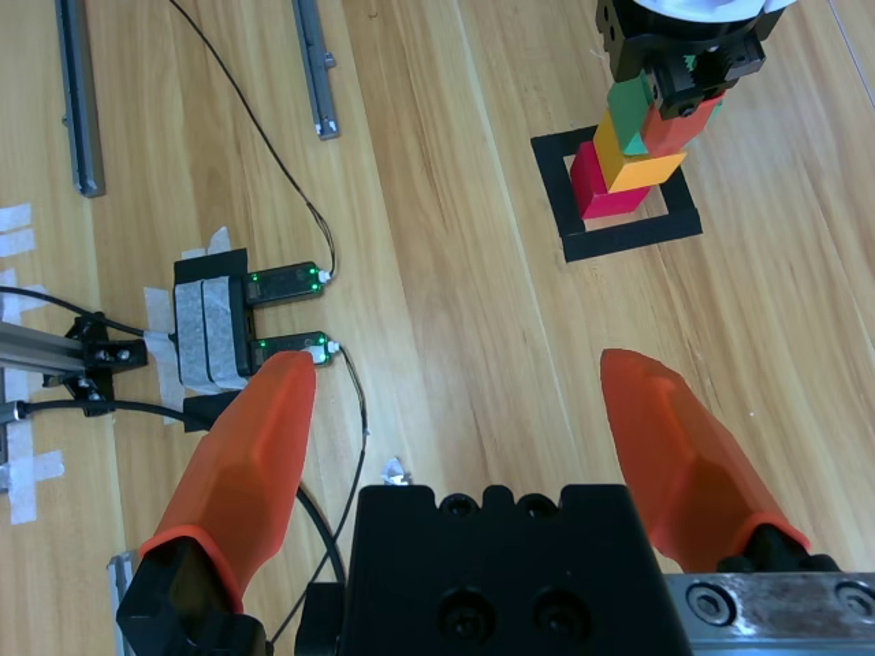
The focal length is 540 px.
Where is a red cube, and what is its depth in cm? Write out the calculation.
Pixel: (596, 204)
Opposite edges: (572, 169), (628, 212)
Size in the image = √((628 - 572)² + (212 - 169)²) = 71 px
Real size ≈ 5.1 cm
Distance from the camera = focal length × real size / size in the image = 540 × 5.1 / 71 = 38.8 cm
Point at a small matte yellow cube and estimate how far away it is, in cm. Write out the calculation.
Pixel: (624, 171)
Opposite edges: (595, 144), (663, 181)
Size in the image = √((663 - 595)² + (181 - 144)²) = 77 px
Real size ≈ 5.0 cm
Distance from the camera = focal length × real size / size in the image = 540 × 5.0 / 77 = 35.1 cm
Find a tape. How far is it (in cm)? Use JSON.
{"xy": [14, 217], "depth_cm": 41.4}
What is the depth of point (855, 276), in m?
0.376
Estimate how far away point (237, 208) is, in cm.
40.7
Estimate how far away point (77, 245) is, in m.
0.407
